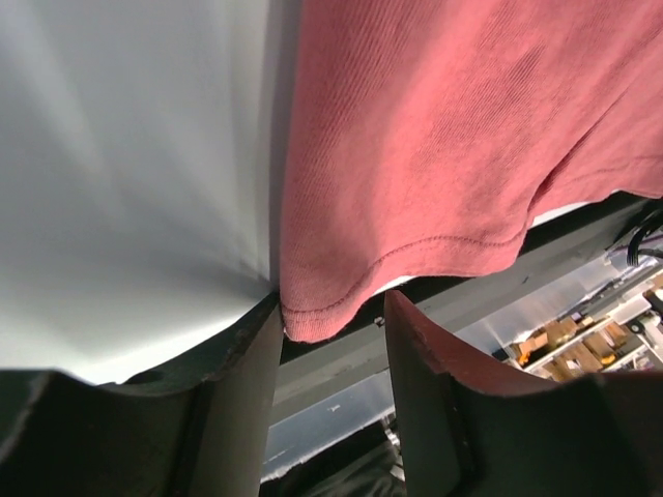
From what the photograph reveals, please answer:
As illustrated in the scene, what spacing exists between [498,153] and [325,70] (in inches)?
3.10

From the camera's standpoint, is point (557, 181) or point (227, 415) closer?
point (227, 415)

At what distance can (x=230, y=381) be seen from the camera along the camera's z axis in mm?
81

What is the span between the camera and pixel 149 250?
0.10 m

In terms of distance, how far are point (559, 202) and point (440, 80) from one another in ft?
0.43

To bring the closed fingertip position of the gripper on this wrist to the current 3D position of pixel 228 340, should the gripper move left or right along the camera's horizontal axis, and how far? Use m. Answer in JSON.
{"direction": "left", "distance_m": 0.024}

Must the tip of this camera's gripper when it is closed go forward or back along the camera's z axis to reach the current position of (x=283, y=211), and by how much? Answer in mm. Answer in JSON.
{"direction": "back", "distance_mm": 40}

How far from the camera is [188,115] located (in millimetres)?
75

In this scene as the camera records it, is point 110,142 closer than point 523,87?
Yes

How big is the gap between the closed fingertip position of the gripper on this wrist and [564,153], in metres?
0.10

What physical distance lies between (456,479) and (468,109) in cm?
8.9

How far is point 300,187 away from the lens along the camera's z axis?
0.330ft

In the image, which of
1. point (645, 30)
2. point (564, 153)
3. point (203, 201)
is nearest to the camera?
point (203, 201)

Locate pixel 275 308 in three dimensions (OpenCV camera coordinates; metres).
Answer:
(-0.020, 0.019, 0.134)

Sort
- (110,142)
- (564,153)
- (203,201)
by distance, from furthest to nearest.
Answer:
1. (564,153)
2. (203,201)
3. (110,142)

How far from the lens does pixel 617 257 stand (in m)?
0.47

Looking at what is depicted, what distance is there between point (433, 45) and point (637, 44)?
0.269 feet

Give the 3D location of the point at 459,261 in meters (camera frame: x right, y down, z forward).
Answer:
(0.054, 0.004, 0.175)

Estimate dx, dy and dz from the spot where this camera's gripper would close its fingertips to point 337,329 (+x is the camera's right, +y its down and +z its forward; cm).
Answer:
(0.3, 1.4, 1.7)

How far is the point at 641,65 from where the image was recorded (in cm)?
12.9

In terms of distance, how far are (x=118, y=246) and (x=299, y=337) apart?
84 millimetres

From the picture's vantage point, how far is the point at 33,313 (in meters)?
0.10

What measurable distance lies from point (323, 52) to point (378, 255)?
0.278 feet

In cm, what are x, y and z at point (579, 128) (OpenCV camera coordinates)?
(8.8, -4.4, 14.3)

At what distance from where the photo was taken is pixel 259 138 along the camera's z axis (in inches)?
3.44

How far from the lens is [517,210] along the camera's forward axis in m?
0.17

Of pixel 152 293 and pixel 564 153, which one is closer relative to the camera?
pixel 152 293
